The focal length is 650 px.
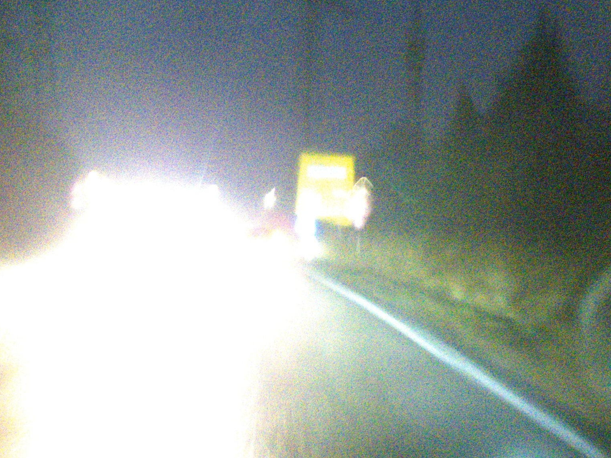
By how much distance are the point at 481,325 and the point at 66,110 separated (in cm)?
2397

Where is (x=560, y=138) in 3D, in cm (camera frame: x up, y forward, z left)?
(257, 1937, -759)

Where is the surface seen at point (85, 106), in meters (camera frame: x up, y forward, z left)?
(5.35, 29.43, 10.10)

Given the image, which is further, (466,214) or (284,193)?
(284,193)

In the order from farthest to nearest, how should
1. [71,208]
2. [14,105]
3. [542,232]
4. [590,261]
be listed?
1. [14,105]
2. [71,208]
3. [542,232]
4. [590,261]

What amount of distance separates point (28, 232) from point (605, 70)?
27.7m

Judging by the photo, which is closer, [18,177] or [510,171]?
[510,171]

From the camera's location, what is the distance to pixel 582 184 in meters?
16.6

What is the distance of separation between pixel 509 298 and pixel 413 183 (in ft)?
56.3

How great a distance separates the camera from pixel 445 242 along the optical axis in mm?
25367

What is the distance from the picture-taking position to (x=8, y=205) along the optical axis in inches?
1210

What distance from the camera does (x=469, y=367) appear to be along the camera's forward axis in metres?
7.34

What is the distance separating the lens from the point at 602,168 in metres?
15.4

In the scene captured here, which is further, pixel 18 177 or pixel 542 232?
pixel 18 177

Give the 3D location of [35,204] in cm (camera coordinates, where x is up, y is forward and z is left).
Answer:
(107, 2893, 1218)

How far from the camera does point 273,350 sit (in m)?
8.04

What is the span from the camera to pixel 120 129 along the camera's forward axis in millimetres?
29876

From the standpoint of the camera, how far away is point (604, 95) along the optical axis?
1486 centimetres

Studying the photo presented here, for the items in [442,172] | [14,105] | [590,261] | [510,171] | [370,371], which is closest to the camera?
[370,371]

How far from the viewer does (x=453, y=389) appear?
626 centimetres

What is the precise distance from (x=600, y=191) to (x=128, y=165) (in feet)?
69.0

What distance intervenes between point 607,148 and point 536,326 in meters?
6.13

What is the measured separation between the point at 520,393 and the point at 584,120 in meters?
15.3
